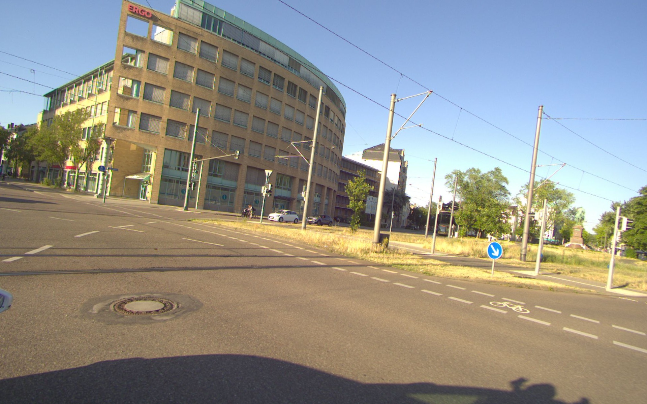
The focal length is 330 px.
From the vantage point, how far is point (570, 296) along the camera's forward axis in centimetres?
1063

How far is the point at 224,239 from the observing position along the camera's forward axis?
12.4 meters

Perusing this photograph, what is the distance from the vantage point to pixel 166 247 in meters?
9.11

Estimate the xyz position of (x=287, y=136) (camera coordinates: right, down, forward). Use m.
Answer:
(-5.99, -11.45, 53.27)

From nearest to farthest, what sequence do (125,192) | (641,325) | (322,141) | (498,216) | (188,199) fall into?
(641,325)
(498,216)
(188,199)
(125,192)
(322,141)

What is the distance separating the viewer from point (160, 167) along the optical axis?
4092 cm

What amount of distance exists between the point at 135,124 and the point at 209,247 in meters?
36.4

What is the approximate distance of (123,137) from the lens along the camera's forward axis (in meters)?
38.9

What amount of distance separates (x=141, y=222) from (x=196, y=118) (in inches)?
1224

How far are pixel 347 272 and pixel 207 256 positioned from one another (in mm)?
3816

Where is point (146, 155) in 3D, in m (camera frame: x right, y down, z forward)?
(-26.48, -7.97, 49.32)

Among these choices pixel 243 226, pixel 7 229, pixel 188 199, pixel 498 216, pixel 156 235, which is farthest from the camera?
pixel 188 199

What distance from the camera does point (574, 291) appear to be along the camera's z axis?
11747 millimetres

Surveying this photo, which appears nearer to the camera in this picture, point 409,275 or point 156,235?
point 409,275

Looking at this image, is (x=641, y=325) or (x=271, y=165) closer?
(x=641, y=325)

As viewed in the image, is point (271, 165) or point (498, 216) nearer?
point (498, 216)

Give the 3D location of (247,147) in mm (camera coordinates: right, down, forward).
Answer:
(-11051, -8774, 47569)

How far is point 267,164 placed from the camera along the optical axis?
50260mm

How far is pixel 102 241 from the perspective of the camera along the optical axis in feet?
28.4

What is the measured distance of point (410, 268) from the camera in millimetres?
11813

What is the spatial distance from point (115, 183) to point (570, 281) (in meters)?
52.9

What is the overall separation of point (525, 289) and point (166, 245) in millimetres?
11247

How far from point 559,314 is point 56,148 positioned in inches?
2521
